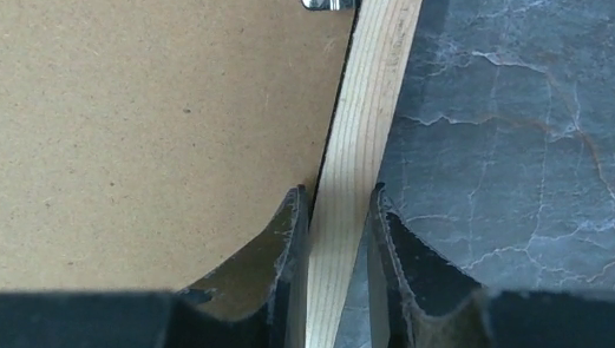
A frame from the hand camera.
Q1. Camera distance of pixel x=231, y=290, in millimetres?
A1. About 79 mm

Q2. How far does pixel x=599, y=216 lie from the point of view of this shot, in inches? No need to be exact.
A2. About 6 in

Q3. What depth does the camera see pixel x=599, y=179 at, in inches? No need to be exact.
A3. About 6 in

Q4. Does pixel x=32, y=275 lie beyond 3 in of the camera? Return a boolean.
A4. True

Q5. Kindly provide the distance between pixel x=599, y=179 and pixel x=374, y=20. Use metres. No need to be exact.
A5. About 0.09 m

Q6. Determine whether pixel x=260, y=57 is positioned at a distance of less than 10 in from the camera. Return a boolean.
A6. True

